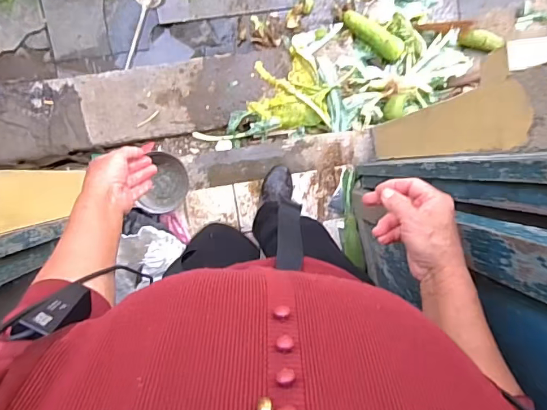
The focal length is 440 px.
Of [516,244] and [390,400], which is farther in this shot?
[516,244]

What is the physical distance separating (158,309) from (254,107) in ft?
4.234

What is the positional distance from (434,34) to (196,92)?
2.856 ft

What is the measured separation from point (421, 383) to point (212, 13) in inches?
63.28

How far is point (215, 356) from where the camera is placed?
23.6 cm

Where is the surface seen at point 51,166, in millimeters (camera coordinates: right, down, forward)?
(-763, -131, 1504)

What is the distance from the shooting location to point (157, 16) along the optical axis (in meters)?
1.593

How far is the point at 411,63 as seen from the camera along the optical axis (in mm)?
1605

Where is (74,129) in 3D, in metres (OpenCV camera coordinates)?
(-0.667, -0.255, 1.471)

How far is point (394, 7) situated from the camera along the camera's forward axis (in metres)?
1.587

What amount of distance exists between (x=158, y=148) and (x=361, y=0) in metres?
0.908

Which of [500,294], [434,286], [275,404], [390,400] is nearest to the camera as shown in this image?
[275,404]

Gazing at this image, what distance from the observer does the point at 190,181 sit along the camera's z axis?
4.160ft

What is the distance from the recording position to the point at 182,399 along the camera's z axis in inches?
8.28

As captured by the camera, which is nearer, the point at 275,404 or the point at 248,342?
the point at 275,404

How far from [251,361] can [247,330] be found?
24 mm

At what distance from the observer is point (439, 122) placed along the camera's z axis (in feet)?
2.877

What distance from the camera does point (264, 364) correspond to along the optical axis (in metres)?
0.236

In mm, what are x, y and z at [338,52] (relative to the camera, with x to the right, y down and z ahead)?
(221, -516, 1503)

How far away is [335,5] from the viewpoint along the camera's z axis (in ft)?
5.259

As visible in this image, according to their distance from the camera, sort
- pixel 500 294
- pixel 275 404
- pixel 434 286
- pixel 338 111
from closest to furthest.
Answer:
pixel 275 404 → pixel 434 286 → pixel 500 294 → pixel 338 111

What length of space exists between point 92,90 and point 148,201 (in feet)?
1.645

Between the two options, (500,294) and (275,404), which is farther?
(500,294)
